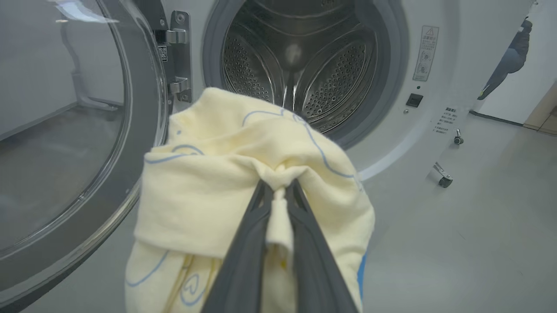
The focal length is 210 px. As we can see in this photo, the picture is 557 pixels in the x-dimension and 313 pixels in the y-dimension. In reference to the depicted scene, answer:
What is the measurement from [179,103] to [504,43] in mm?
513

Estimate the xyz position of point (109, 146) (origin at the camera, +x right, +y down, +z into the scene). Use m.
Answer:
(-0.199, -0.006, 0.252)

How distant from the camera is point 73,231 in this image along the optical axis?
20.3 cm

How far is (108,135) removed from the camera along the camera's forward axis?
247mm

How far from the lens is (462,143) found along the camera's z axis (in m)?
1.588

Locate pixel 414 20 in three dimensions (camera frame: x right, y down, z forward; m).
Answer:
(0.197, -0.187, 0.299)

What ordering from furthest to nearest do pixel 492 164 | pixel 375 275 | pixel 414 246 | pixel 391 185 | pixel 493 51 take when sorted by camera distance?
pixel 492 164
pixel 414 246
pixel 375 275
pixel 391 185
pixel 493 51

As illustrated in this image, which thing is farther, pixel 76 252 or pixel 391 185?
pixel 391 185

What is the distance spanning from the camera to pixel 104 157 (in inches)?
9.88

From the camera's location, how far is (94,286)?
1.437 ft

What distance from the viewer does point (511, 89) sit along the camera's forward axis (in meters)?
2.244

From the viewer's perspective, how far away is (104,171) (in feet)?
0.832

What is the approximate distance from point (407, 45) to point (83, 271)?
770 mm

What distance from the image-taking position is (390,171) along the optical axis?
1.364 ft

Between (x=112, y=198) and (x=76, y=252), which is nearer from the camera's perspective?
(x=76, y=252)

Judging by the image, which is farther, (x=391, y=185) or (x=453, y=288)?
(x=453, y=288)

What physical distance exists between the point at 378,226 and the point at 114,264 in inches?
24.39

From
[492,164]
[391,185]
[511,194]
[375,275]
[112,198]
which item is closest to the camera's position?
[112,198]

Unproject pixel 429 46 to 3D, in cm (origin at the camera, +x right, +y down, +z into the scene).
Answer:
(23.0, -15.8, 31.5)

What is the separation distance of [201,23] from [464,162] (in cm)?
165.1

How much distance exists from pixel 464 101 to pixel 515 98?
123.10 inches

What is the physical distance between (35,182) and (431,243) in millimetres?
940

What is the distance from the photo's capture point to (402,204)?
0.458 metres
